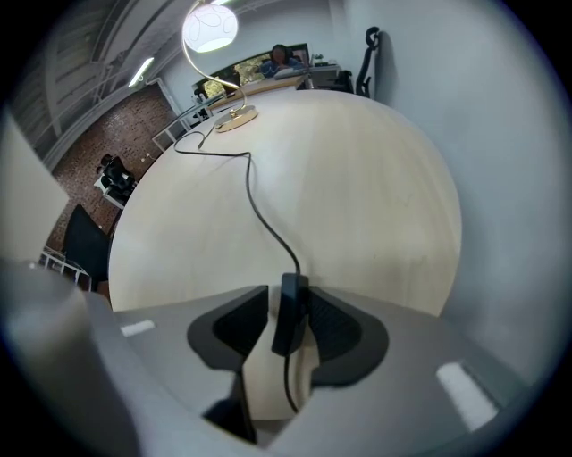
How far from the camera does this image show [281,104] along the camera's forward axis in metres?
0.376

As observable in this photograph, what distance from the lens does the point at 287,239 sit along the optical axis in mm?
134

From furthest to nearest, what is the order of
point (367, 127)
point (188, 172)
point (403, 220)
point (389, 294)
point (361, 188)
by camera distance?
1. point (188, 172)
2. point (367, 127)
3. point (361, 188)
4. point (403, 220)
5. point (389, 294)

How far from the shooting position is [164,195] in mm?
252

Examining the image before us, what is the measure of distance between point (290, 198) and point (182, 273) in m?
0.166

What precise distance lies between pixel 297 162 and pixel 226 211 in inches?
4.84

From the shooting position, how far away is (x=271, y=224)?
14.7cm

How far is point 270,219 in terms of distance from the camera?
0.494 ft

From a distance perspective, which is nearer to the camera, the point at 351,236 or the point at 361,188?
the point at 351,236

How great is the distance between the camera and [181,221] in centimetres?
18.8

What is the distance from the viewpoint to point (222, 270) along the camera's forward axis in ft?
0.436

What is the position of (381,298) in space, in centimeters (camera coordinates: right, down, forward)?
(7.7, 5.9, 9.0)

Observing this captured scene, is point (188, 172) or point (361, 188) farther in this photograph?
point (188, 172)

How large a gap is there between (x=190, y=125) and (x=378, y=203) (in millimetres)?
6115

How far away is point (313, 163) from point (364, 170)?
0.070 meters

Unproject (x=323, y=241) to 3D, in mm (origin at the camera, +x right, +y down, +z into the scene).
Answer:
(35, 15, 125)

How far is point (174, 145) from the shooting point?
1.557ft
